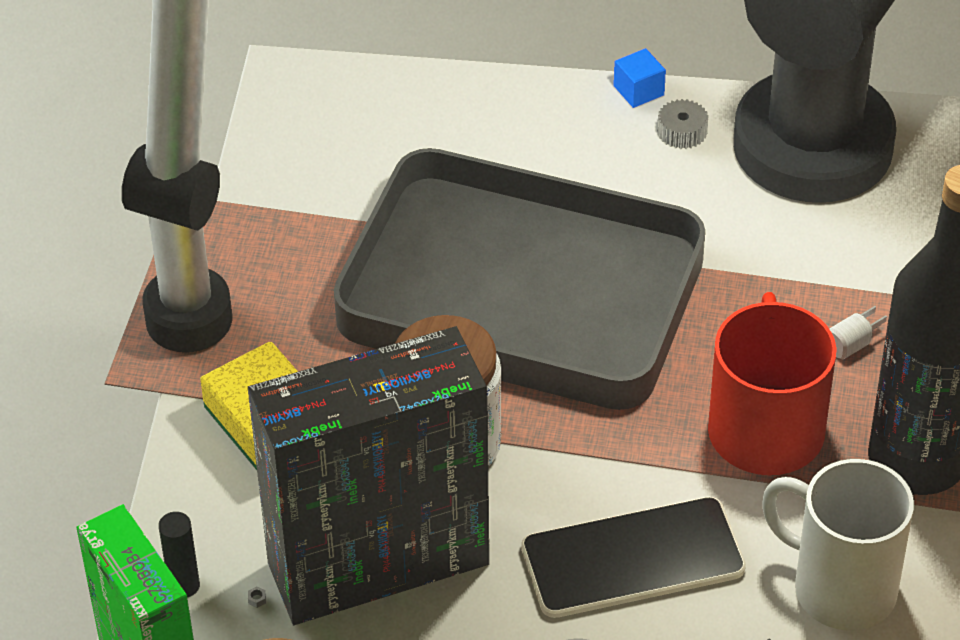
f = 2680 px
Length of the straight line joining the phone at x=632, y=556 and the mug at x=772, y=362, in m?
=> 0.20 meters.
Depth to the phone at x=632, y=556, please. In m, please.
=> 1.99 meters.
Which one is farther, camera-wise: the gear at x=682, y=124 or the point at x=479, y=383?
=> The gear at x=682, y=124.
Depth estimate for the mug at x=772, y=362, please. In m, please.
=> 2.08 meters.
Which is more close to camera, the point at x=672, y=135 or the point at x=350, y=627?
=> The point at x=350, y=627.
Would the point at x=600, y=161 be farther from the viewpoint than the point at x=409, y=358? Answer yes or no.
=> Yes.
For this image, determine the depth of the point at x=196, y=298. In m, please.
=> 2.11 meters.
